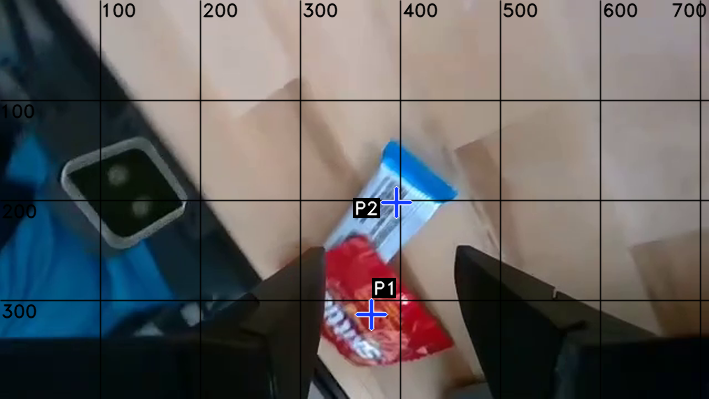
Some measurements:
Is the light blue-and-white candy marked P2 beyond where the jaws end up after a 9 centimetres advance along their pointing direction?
No.
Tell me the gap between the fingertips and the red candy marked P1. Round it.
9 centimetres.
